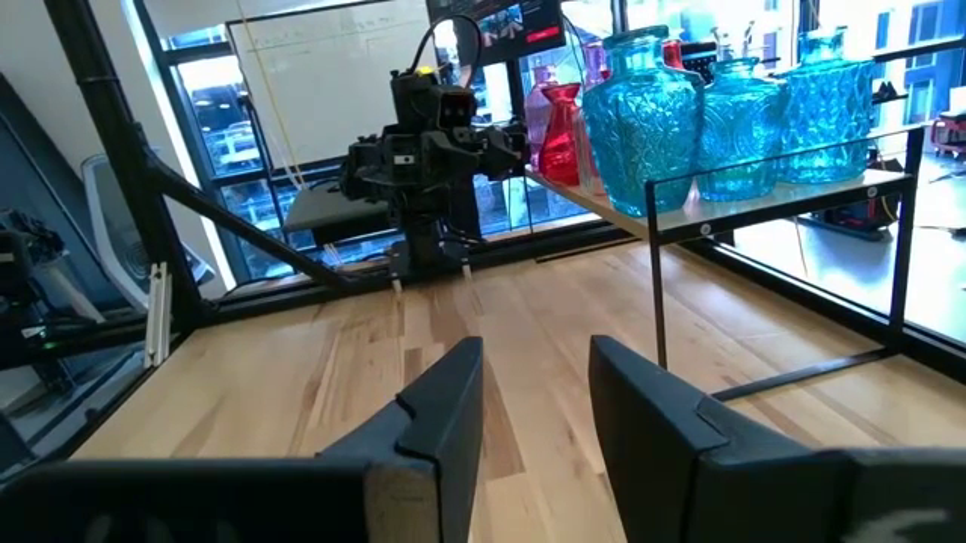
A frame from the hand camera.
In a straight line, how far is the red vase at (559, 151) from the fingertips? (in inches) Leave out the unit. 17.5
